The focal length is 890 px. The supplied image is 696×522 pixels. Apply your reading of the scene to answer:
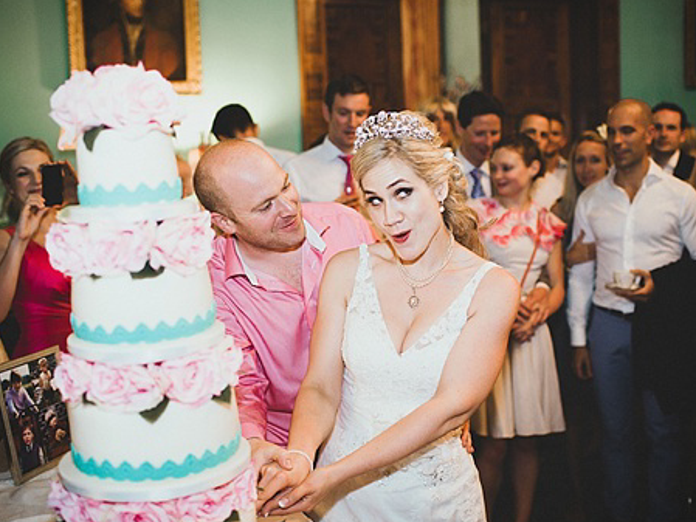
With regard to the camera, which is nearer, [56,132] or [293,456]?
[293,456]

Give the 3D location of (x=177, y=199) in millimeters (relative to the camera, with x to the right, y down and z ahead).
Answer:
(-306, -111, 1597)

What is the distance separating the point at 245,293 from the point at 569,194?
2.61 m

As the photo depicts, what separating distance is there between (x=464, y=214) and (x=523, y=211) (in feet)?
5.51

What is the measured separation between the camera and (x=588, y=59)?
24.6 ft

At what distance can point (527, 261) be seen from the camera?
4.04m

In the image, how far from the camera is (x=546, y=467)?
497cm

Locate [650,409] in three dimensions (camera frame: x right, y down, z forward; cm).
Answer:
(138, 68, 404)

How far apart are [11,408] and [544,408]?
7.74ft

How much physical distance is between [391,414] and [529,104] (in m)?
5.85

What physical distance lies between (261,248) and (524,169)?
178cm

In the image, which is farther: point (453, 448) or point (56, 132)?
point (56, 132)

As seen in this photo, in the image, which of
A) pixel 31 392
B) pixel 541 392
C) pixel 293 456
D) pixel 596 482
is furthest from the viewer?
pixel 596 482

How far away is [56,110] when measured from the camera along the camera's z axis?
1564mm

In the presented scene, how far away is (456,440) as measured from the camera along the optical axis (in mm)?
2386

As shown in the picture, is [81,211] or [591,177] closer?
[81,211]

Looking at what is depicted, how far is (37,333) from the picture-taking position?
139 inches

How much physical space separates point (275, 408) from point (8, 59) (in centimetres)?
408

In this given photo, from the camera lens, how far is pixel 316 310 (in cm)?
260

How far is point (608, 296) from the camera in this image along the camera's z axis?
4.21m

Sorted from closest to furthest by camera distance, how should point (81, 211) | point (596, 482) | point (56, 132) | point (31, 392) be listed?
point (81, 211) < point (31, 392) < point (596, 482) < point (56, 132)

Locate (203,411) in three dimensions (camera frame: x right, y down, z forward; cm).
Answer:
(-26, 27, 157)

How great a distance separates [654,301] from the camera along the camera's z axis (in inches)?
158
